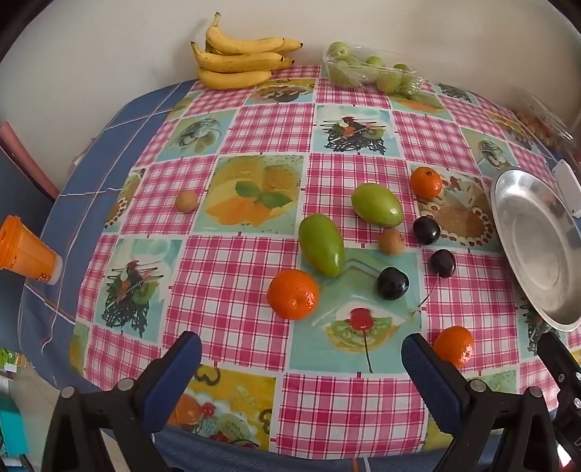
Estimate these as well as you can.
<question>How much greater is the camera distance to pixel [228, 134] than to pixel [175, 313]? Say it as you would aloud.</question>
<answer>five inches</answer>
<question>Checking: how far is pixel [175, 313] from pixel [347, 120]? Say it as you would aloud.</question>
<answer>thirteen inches</answer>
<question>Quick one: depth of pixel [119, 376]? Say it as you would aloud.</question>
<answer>seven inches</answer>
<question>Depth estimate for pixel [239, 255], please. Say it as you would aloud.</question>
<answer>nine inches</answer>
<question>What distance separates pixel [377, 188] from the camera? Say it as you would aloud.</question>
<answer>eight inches</answer>
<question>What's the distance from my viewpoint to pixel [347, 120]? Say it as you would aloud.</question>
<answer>thirteen inches</answer>
